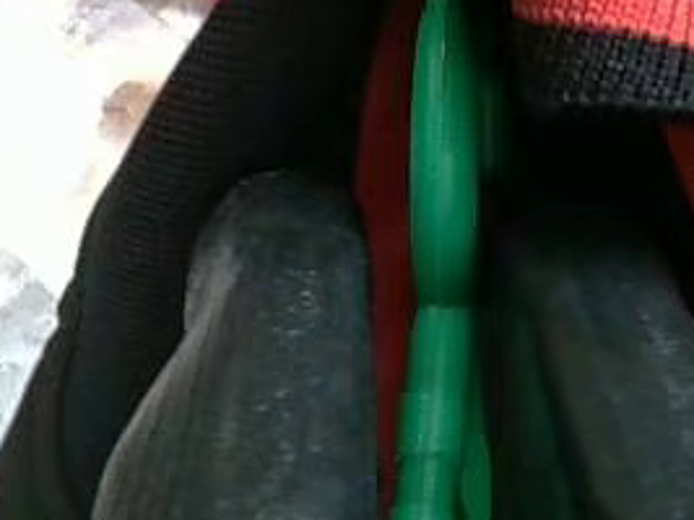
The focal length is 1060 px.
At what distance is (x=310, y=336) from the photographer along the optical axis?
0.237 feet

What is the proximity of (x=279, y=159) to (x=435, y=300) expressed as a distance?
20 mm

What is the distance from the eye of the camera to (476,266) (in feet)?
0.294

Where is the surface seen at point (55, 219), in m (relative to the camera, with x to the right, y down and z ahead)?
(-0.271, -0.038, 0.978)

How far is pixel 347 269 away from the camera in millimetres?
83

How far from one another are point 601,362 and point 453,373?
18 mm

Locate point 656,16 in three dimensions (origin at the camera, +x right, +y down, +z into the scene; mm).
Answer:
(23, -18, 76)

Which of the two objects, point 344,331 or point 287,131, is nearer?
point 344,331

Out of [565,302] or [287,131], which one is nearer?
[565,302]

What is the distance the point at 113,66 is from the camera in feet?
3.575

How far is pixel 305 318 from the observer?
2.93 inches

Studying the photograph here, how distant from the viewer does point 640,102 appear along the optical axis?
7.4cm

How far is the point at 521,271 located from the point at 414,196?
1.5cm

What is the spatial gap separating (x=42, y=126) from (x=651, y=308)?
1.016 meters

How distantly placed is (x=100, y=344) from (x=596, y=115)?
0.193 feet

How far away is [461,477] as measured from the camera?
0.082 metres

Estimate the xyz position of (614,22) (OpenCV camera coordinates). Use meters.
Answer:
(0.020, -0.018, 0.076)

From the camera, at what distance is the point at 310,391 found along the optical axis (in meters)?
0.067

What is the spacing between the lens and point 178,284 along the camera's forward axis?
0.338 ft
